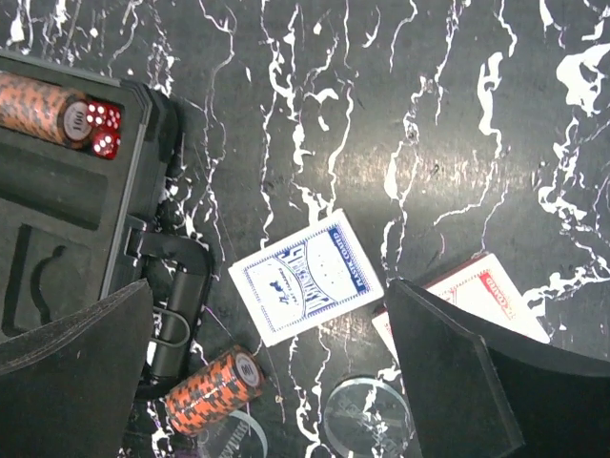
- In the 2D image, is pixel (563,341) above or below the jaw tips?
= below
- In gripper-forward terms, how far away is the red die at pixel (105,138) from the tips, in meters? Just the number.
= 0.161
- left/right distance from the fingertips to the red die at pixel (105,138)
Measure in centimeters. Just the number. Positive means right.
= -11.8
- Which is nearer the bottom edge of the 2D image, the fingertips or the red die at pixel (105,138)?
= the fingertips
